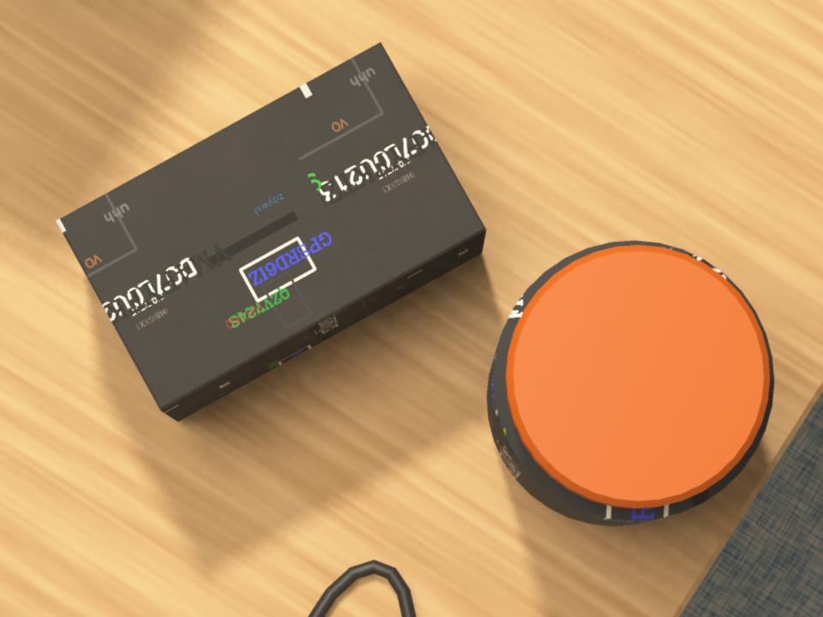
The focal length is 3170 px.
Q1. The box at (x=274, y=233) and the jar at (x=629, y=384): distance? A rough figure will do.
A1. 13cm

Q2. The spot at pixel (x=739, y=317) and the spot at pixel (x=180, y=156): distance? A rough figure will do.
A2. 18cm

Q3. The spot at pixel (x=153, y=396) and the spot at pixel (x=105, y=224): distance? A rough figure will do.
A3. 6cm

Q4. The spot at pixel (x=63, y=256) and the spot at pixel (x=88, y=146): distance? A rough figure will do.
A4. 4cm

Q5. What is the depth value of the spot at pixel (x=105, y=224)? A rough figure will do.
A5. 98cm

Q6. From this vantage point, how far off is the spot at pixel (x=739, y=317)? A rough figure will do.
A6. 92cm

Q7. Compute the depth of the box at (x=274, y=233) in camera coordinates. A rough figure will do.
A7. 98cm

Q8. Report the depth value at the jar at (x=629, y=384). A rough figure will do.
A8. 92cm

